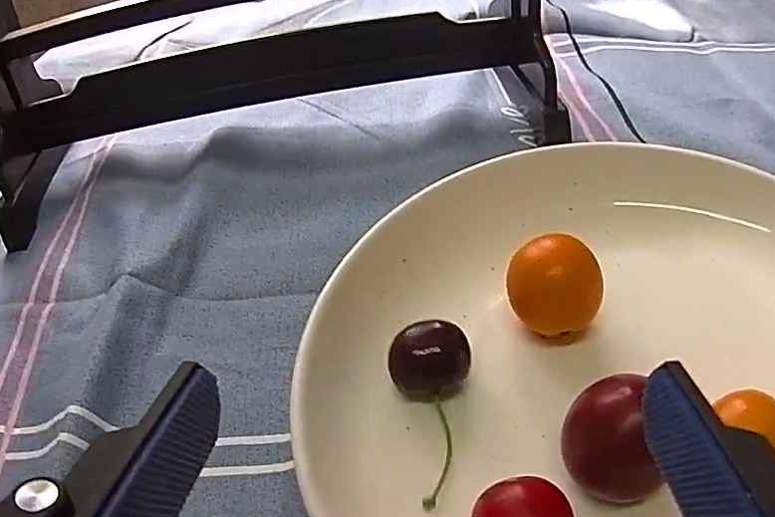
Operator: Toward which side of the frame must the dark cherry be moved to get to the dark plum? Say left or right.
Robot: right
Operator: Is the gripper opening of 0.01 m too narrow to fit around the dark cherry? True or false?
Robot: true
